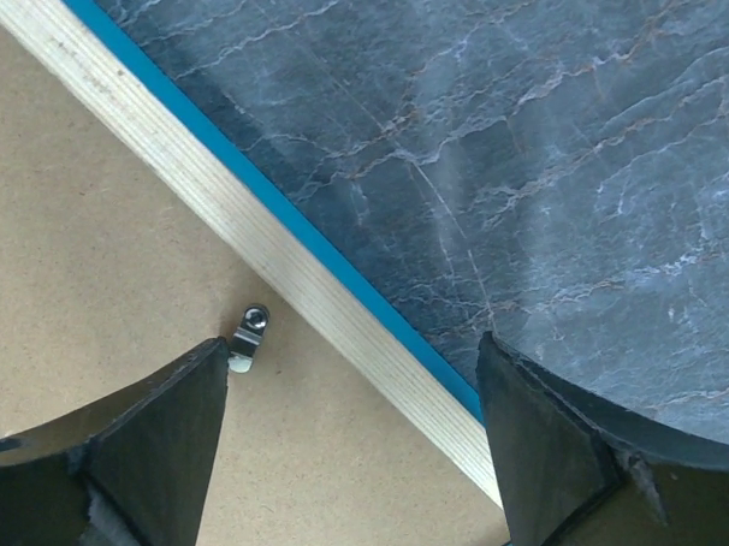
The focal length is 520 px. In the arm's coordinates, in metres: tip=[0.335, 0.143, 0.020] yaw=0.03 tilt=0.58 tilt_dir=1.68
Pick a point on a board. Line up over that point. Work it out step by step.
Board: at (31, 241)
Spot straight below the gripper: (352, 348)
Error right in the image ≈ -0.091 m
Error up in the image ≈ 0.031 m
Image right, in the arm's axes = (cos(yaw), sin(yaw)) = (cos(0.03), sin(0.03)) = (1.000, 0.030)
Image up, in the arm's axes = (-sin(yaw), cos(yaw)) = (-0.030, 1.000)
Move = error right · image right + error up · image up = -0.091 · (1.000, 0.030) + 0.031 · (-0.030, 1.000) = (-0.092, 0.028) m
Goal = tip + move = (0.335, 0.143) + (-0.092, 0.028) = (0.243, 0.171) m
Length of the move = √((-0.092)² + 0.028²) = 0.096 m
Already lined up (within 0.02 m)? 0.096 ≥ 0.02, so no
